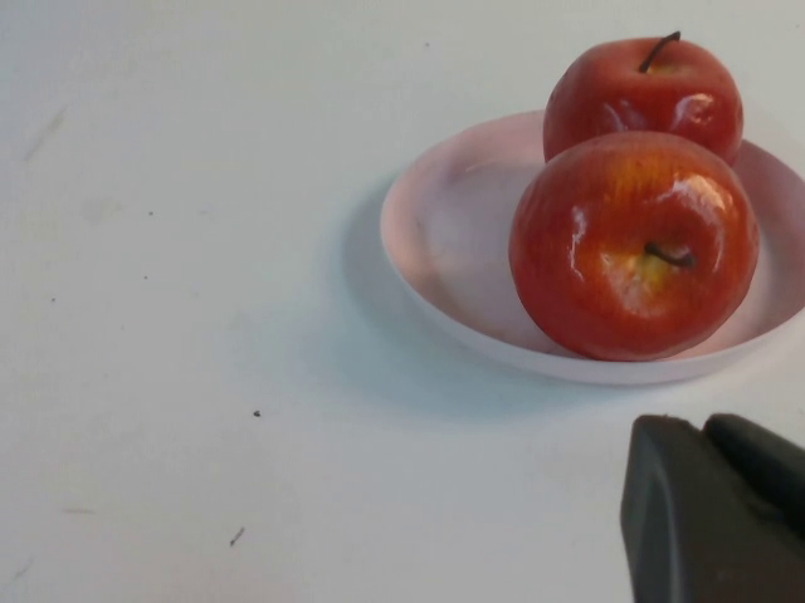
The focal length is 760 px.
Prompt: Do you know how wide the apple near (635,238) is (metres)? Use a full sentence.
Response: A gripper closing on the apple near (635,238) needs an opening of about 0.080 m.

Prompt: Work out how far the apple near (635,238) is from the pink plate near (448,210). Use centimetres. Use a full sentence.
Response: In the real scene, the apple near (635,238) and the pink plate near (448,210) are separated by 13.5 cm, point to point.

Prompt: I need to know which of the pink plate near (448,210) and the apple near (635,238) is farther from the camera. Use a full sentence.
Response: When the pink plate near (448,210) and the apple near (635,238) are compared by camera distance, the farther is the pink plate.

